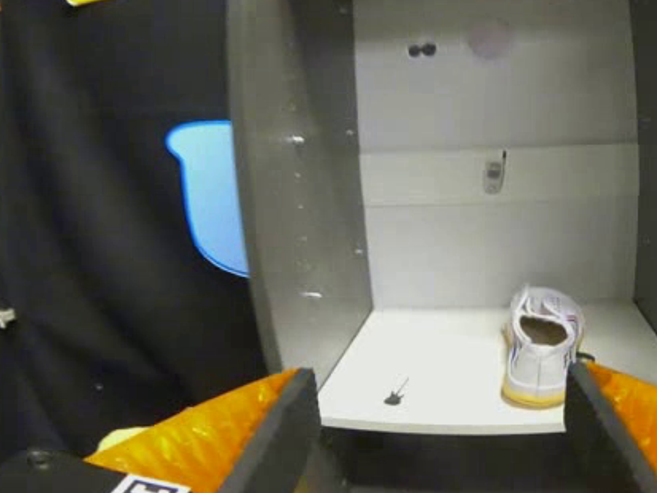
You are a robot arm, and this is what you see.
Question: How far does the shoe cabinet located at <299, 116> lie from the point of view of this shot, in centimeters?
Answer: 44.8 cm

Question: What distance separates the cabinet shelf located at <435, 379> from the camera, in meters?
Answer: 0.497 m

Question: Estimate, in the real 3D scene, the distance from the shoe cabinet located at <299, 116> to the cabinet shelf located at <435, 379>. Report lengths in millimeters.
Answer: 313 mm

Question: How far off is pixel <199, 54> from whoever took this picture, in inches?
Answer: 29.4 in

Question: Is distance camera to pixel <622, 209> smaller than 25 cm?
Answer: no

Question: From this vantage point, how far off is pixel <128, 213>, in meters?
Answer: 0.849 m

